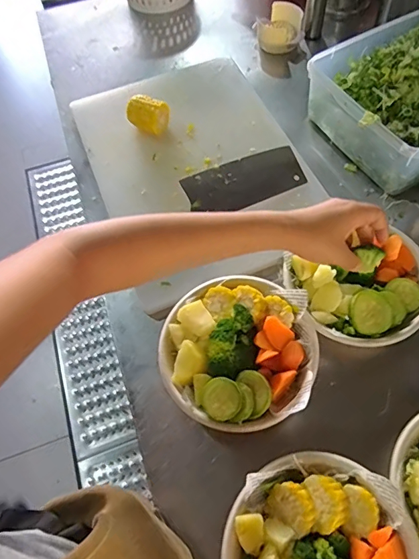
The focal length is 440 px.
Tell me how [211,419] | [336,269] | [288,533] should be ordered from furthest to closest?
[336,269] → [211,419] → [288,533]

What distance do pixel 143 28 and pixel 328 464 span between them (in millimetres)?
838

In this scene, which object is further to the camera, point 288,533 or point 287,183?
point 287,183

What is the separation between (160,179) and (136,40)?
36.7 cm

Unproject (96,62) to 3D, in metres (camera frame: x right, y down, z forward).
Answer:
(-0.214, -0.412, 0.819)

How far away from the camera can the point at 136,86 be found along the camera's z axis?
2.459 feet

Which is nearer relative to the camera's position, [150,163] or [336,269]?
[336,269]

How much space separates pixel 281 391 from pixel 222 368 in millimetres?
70

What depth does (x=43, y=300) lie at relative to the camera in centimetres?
29.1

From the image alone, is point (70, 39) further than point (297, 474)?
Yes

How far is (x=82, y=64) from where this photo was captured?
0.812 metres

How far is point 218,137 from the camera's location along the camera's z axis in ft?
2.312

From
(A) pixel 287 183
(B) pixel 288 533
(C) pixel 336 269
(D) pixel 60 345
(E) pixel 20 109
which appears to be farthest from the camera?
(E) pixel 20 109

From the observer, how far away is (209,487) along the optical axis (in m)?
0.506

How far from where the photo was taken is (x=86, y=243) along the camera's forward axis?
1.124ft

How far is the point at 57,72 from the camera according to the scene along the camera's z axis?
2.604 feet

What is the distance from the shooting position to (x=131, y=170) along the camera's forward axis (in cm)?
67.9

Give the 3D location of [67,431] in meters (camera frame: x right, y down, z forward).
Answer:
(-0.396, 0.423, 1.273)

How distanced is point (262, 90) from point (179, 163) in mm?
226

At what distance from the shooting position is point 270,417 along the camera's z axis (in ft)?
1.607

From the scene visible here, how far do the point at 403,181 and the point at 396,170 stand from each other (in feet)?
0.067

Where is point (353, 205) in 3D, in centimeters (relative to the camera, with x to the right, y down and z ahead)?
(14.4, -7.4, 43.2)

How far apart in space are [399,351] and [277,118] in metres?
0.427
